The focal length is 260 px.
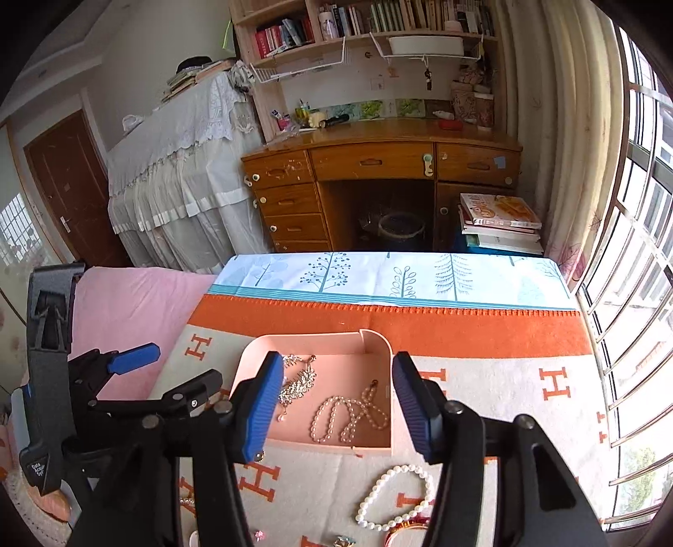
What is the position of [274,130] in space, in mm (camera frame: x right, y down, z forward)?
(-341, -861, 1170)

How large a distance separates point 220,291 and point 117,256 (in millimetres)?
2786

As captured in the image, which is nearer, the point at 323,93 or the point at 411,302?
the point at 411,302

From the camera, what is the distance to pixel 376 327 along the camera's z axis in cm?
33.5

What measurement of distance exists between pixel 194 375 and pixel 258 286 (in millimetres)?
192

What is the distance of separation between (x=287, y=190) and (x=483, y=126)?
3.025ft

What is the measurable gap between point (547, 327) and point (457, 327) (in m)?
0.142

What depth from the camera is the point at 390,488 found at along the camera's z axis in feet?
0.633

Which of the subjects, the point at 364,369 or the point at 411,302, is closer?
the point at 364,369

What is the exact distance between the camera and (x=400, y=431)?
235 millimetres

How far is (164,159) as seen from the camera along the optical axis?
107.2cm

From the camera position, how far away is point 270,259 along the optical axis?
1.624ft

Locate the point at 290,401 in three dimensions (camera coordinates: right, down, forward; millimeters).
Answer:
(-56, 130, 278)

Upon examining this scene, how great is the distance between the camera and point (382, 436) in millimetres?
232

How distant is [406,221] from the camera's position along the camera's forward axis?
4.081 ft

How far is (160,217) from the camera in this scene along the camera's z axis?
1.229 metres

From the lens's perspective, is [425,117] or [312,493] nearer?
[312,493]
